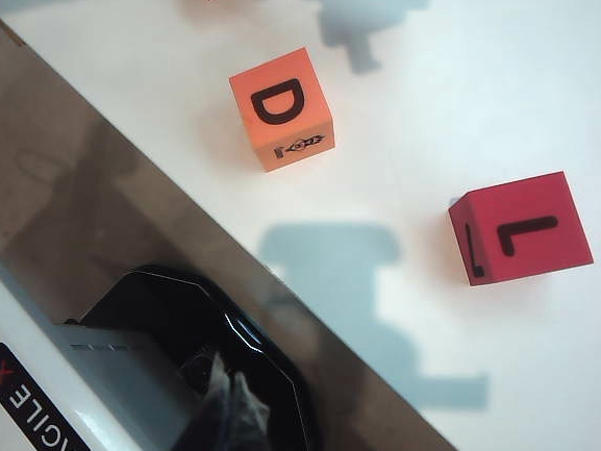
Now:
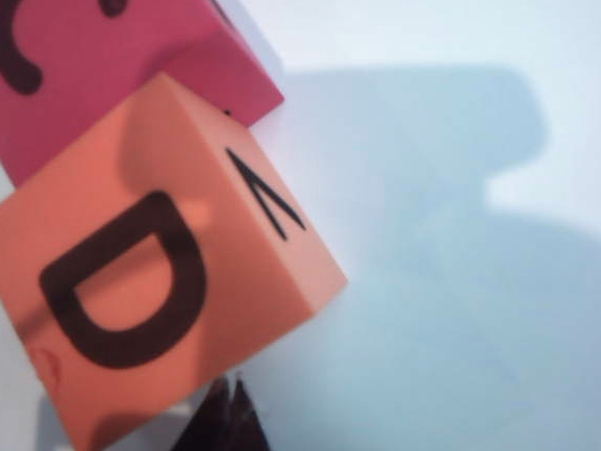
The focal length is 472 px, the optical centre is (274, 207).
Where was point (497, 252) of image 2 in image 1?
[383, 80]
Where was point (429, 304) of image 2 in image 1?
[361, 99]
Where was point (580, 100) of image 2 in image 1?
[409, 30]
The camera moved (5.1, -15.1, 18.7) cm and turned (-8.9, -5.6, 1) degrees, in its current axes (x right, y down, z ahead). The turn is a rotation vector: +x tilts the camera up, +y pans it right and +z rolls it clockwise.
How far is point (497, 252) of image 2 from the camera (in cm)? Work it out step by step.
Match in image 1: (383, 80)
Lens distortion: small
Corrected for the turn = (383, 80) rotated by (8.9, 5.6, -1) degrees = (438, -10)
Parallax in y = -10 − 252 = -262 px
Pixels from centre = -10 − 207 = -217 px
Depth = (focal length × move down − pixels from centre × move ahead) ÷ parallax = (472 × (-15.1) − (-217) × 18.7) ÷ (-262) = (-7127.2 − (-4057.9)) ÷ (-262) = -3069.3 ÷ (-262) = 11.7 cm
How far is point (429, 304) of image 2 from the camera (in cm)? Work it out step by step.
Match in image 1: (361, 99)
Lens distortion: small
Corrected for the turn = (361, 99) rotated by (8.9, 5.6, -1) degrees = (413, 13)
Parallax in y = 13 − 304 = -291 px
Pixels from centre = 13 − 207 = -194 px
Depth = (focal length × move down − pixels from centre × move ahead) ÷ parallax = (472 × (-15.1) − (-194) × 18.7) ÷ (-291) = (-7127.2 − (-3627.8)) ÷ (-291) = -3499.4 ÷ (-291) = 12.0 cm
